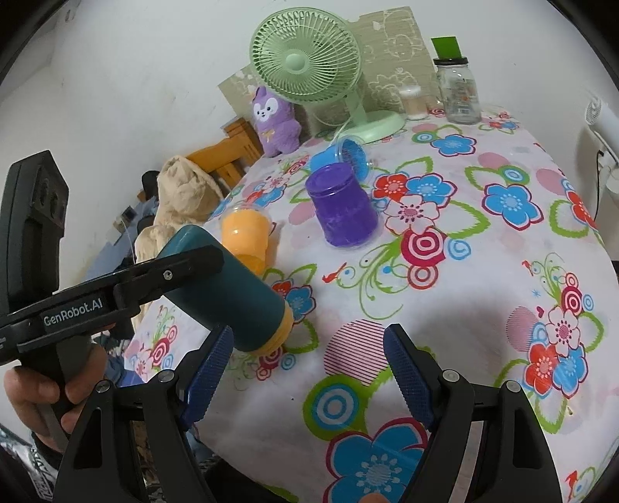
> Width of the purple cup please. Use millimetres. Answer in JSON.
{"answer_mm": 58}
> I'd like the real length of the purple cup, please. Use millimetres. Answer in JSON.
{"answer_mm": 92}
